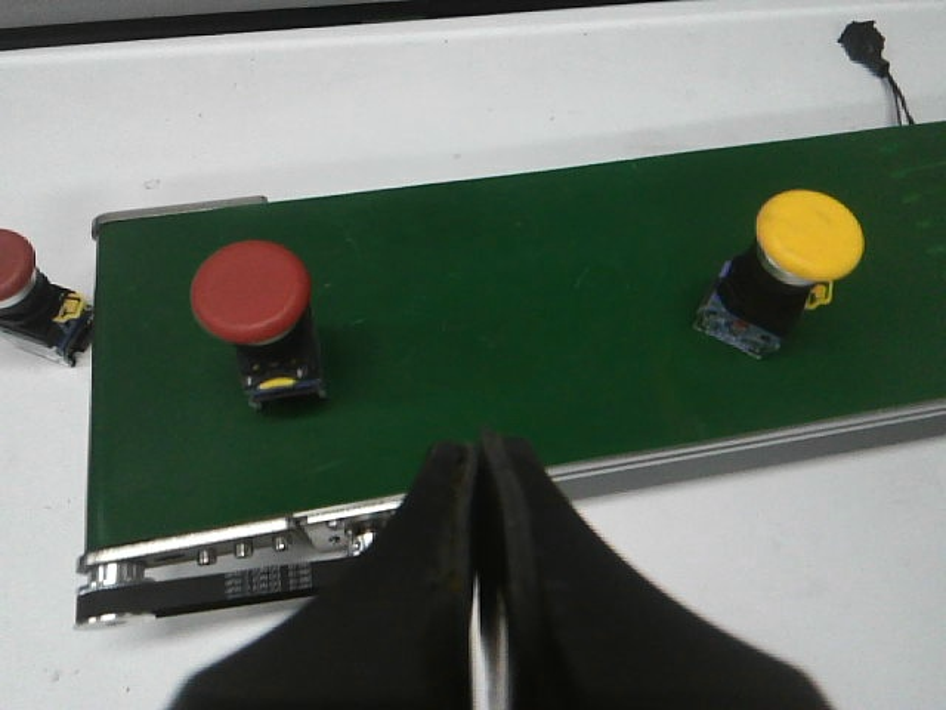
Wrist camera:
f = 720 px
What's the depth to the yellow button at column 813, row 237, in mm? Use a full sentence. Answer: The yellow button at column 813, row 237 appears at a camera distance of 264 millimeters.
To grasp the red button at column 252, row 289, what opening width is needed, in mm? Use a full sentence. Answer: The breadth of the red button at column 252, row 289 is about 40 millimeters.
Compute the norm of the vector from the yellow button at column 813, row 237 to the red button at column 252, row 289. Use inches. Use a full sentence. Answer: In the real scene, the yellow button at column 813, row 237 and the red button at column 252, row 289 are separated by 7.9 inches, point to point.
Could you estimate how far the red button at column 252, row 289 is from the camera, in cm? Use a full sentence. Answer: The z-distance from the camera to the red button at column 252, row 289 is 25.1 centimeters.
